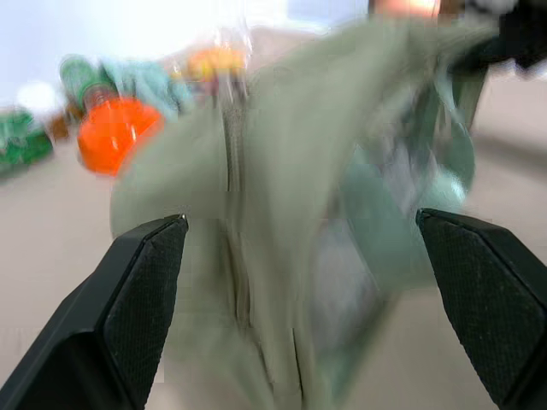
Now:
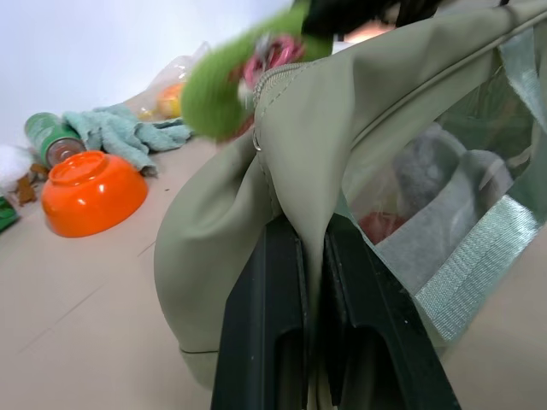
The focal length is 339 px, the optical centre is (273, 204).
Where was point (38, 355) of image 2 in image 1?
[71, 265]
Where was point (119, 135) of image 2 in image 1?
[151, 88]
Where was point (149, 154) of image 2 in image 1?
[178, 109]
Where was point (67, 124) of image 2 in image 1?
[103, 72]
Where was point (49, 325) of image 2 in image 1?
[81, 244]
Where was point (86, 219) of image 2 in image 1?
[117, 159]
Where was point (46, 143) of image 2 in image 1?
[83, 87]
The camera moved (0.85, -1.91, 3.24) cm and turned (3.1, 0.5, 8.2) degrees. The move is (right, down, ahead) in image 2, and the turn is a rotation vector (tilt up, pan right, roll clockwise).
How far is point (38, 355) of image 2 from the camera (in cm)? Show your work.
Same point in image 1: (71, 265)
Lens distortion: too large to triangulate
Depth ≈ 23.0 cm
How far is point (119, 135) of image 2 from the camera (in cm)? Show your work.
Same point in image 1: (151, 88)
Lens distortion: small
Corrected for the turn = (151, 88) rotated by (-3.1, -0.5, -8.2) degrees = (136, 126)
Parallax in x = 136 - 119 = 17 px
Pixels from centre = 136 - 273 = -137 px
Depth = (focal length * move right - pixels from centre * move ahead) / parallax = (339 * 0.85 - (-137) * 3.24) / 17 = (288.15 - (-443.88)) / 17 = 732.03 / 17 = 43.1 cm
